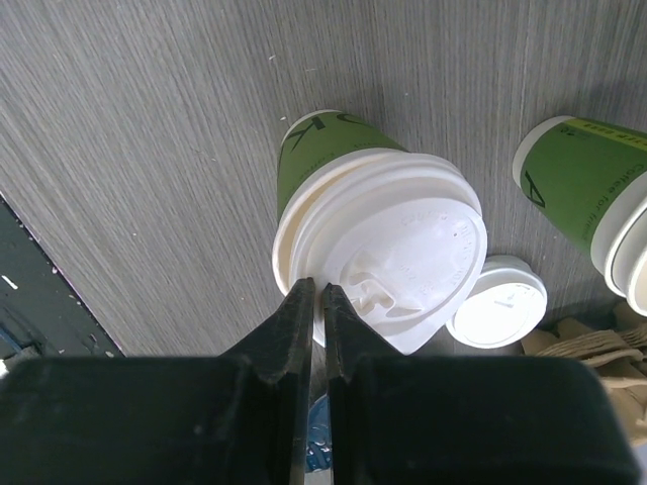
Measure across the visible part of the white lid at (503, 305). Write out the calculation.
Real span ~ 8.7 cm
Edges: (478, 346), (528, 266)
Span in pixels = sqrt((528 - 478)**2 + (346 - 266)**2) = 94 px
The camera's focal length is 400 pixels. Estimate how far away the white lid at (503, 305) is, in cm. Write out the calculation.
Depth = focal length * real span / span in pixels = 400 * 8.7 / 94 = 37.0 cm
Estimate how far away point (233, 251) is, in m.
0.28
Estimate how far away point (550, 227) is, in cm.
33.6
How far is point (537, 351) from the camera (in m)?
0.38
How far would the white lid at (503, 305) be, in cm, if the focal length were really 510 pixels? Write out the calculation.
Depth = focal length * real span / span in pixels = 510 * 8.7 / 94 = 47.2 cm
